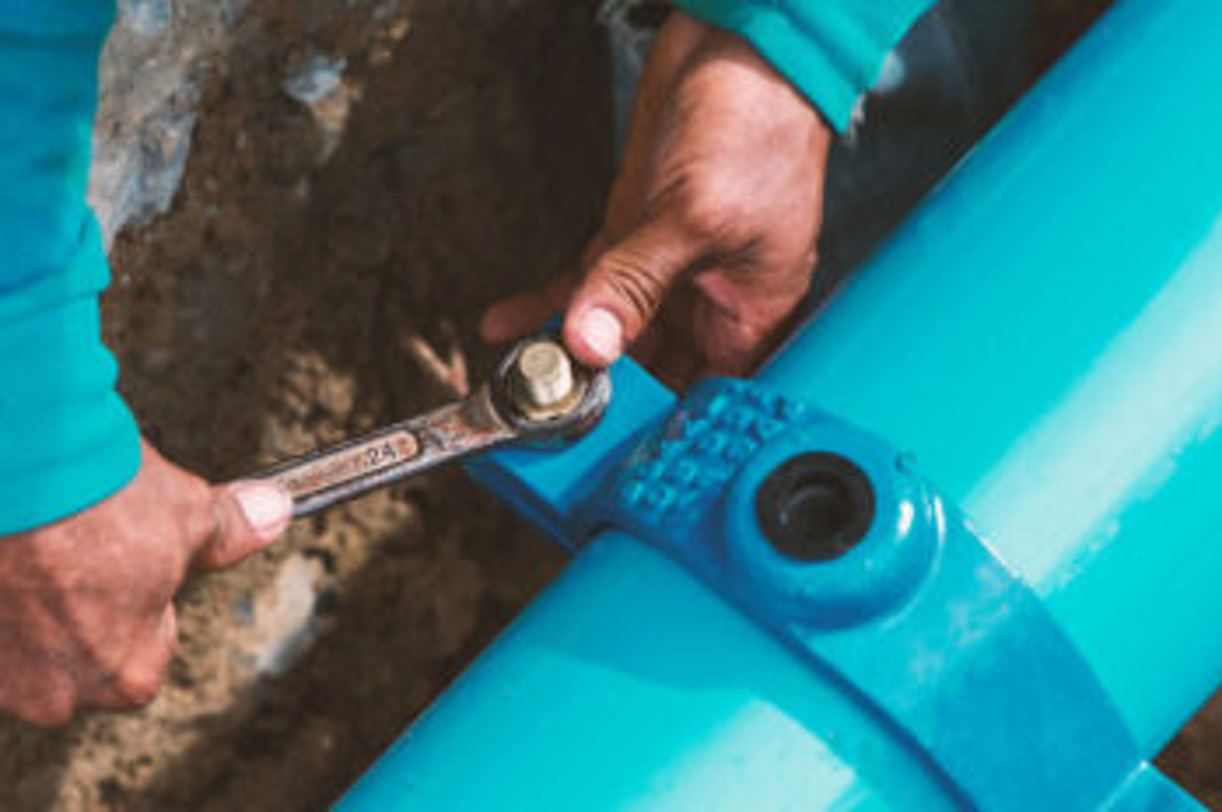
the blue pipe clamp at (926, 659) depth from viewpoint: 78.7 cm
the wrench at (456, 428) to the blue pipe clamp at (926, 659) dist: 17.2 cm
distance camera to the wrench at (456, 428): 86.5 cm
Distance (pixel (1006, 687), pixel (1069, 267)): 13.1 cm
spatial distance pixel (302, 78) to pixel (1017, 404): 33.1 cm
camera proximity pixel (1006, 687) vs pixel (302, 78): Pixel (1006, 687)
